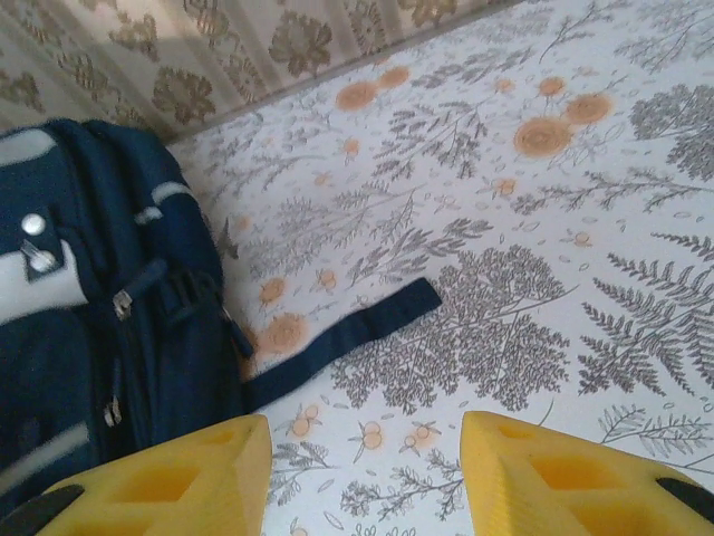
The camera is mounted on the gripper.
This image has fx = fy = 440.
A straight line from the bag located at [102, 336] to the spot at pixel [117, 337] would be 0.5 inches long.
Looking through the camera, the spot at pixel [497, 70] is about 14.9 inches away.
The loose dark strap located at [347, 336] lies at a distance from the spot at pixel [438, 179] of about 5.6 inches.
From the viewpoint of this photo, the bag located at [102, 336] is 10.0 inches away.
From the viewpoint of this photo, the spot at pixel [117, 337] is 9.9 inches away.
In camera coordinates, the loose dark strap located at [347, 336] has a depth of 11.5 inches.
